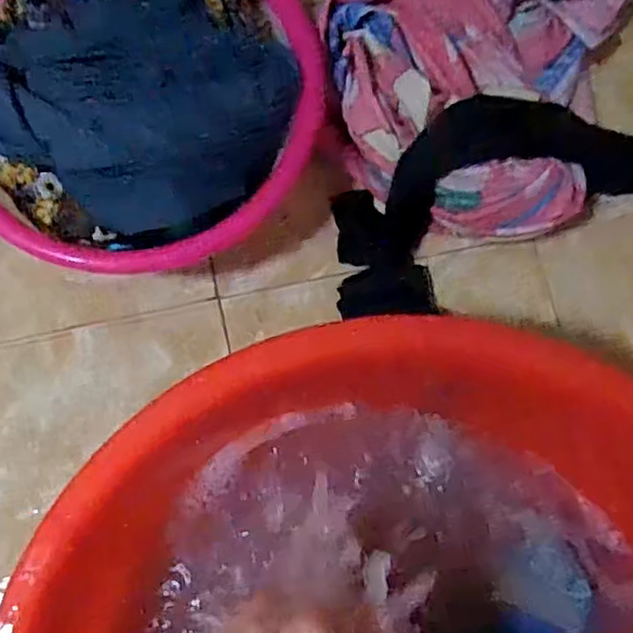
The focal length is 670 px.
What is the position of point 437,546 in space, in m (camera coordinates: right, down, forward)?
(0.097, 0.186, 0.534)

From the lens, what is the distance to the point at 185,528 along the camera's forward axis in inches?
19.70

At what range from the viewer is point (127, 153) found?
0.528 metres

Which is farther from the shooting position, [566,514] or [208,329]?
[208,329]

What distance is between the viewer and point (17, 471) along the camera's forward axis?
0.543 m

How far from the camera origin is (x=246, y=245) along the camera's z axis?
2.061 ft

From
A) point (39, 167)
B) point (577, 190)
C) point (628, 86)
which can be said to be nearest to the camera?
point (39, 167)

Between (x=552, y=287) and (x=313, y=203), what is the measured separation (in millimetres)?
232

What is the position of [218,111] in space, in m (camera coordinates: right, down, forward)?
(-0.079, -0.158, 0.536)

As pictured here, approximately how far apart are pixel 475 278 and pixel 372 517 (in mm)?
247

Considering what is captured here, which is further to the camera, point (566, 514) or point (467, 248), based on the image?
point (467, 248)

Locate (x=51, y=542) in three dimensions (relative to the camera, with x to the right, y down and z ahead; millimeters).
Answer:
(-161, 137, 378)

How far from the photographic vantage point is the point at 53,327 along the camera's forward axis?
586 millimetres

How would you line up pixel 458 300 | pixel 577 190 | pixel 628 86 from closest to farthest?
pixel 577 190
pixel 458 300
pixel 628 86

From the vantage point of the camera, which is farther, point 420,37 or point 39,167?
point 420,37

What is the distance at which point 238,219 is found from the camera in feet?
1.796

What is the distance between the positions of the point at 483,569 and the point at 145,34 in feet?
1.644

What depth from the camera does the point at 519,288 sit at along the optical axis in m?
0.646

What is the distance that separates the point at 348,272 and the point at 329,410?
14.8cm

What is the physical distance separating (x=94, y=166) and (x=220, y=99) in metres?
0.112

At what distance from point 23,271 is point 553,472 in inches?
19.20

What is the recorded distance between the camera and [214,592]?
501 millimetres

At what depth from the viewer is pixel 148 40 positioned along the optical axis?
0.535 m
